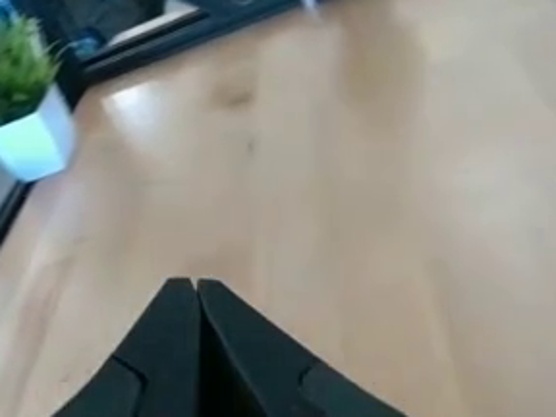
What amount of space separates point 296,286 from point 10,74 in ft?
1.146

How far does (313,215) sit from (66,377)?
0.179 meters

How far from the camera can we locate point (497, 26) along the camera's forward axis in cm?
52.0

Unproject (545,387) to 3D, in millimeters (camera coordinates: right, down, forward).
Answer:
(99, 68, 267)

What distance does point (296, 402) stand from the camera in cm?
6.7

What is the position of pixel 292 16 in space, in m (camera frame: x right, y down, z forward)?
(0.013, -0.211, 0.705)

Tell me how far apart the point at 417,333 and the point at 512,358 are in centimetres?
4.0

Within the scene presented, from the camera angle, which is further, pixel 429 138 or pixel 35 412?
pixel 429 138

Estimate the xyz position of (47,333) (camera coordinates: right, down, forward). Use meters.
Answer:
(-0.150, 0.082, 0.392)

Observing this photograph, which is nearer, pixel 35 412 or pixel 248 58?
pixel 35 412

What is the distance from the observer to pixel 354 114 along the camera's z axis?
1.597ft

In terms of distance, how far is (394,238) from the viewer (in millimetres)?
363

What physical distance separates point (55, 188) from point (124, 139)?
0.084m

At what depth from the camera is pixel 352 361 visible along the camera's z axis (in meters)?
0.303

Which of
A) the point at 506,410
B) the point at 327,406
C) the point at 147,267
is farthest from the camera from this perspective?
the point at 147,267

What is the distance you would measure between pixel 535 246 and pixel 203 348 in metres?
0.275

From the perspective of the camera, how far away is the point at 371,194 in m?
0.403

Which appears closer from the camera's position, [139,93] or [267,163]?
[267,163]

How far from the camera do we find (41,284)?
443 millimetres

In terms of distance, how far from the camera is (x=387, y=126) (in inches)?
18.05

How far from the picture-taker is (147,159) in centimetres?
54.8

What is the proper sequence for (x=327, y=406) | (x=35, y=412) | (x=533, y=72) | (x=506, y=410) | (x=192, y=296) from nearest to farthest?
1. (x=327, y=406)
2. (x=192, y=296)
3. (x=506, y=410)
4. (x=35, y=412)
5. (x=533, y=72)

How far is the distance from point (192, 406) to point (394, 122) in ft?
1.348
